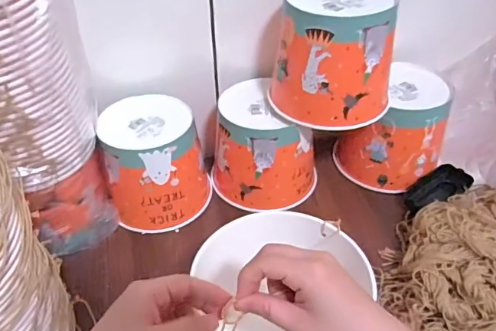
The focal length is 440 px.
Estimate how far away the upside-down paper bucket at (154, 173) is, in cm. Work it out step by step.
Edges: (135, 96), (170, 231)
Real span ≈ 20.5 cm
Span in pixels = √((170 - 135)² + (231 - 96)²) = 139 px
Depth = focal length × real span / span in pixels = 440 × 20.5 / 139 = 64.9 cm
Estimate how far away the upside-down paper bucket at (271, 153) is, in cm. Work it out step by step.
Edges: (263, 78), (263, 210)
Real span ≈ 19.8 cm
Span in pixels = 210 - 78 = 132 px
Depth = focal length × real span / span in pixels = 440 × 19.8 / 132 = 66.0 cm
